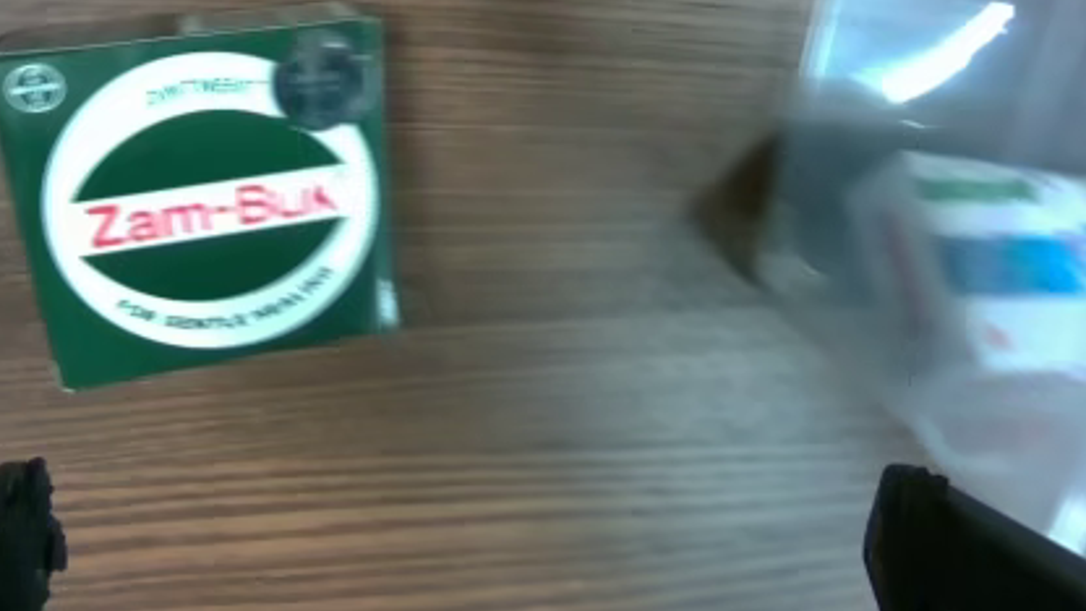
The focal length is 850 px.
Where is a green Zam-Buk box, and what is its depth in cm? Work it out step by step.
Pixel: (189, 124)
Edges: (17, 216), (381, 147)
Span in pixels = √((381 - 17)² + (216 - 147)²) = 370 px
Real span ≈ 6.2 cm
Depth = focal length × real span / span in pixels = 850 × 6.2 / 370 = 14.2 cm
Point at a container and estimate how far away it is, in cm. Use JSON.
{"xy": [1035, 147], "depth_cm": 23.2}
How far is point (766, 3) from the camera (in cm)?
19.4
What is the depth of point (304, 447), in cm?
20.2
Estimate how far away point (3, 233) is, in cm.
16.6
